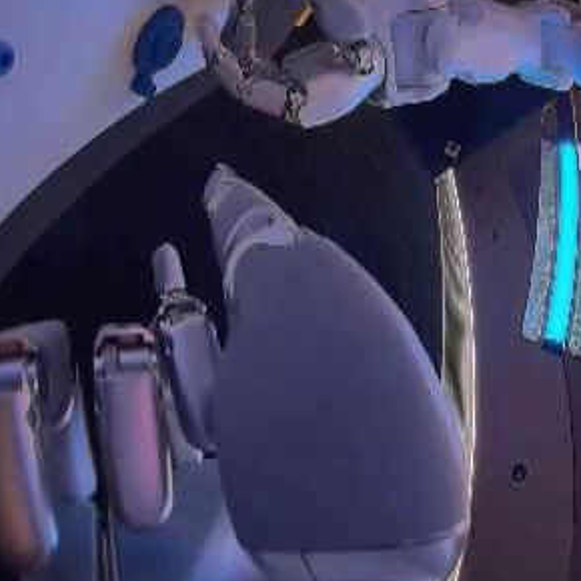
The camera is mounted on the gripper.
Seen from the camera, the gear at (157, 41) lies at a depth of 7.3 in.
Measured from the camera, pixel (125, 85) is 8.1 in away.
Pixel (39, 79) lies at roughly 4.1 in from the camera.
